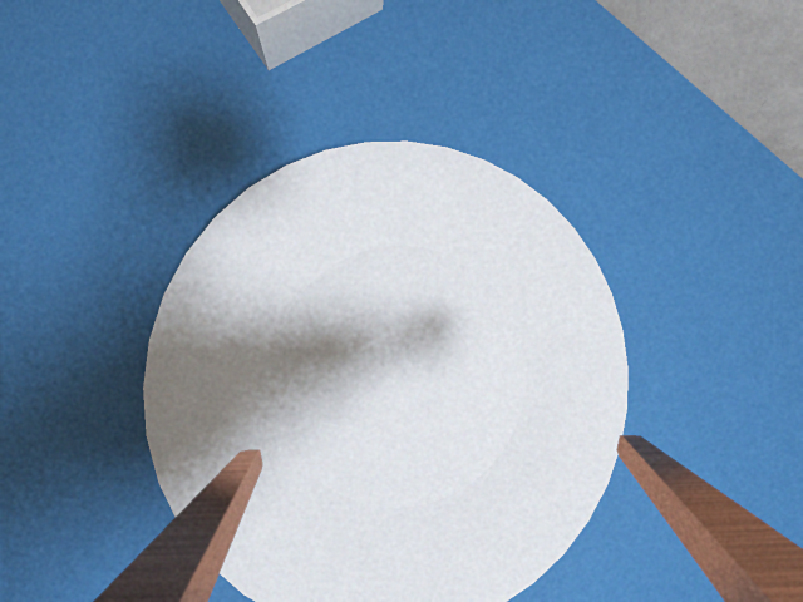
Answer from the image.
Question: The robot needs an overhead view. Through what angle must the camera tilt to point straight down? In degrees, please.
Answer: 10°.

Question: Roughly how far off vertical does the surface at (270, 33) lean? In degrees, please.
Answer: 0°.

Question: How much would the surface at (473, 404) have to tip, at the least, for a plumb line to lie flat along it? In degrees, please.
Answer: 90°.

